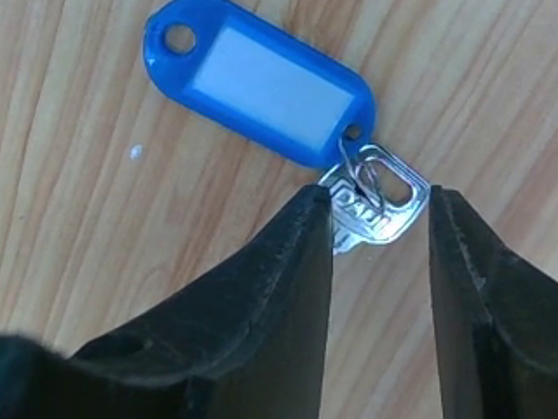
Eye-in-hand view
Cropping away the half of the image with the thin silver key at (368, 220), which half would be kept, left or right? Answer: left
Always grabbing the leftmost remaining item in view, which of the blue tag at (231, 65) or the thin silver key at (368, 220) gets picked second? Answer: the thin silver key
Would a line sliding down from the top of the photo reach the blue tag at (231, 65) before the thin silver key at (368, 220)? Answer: yes
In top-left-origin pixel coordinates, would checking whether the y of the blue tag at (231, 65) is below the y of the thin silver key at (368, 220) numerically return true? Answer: yes
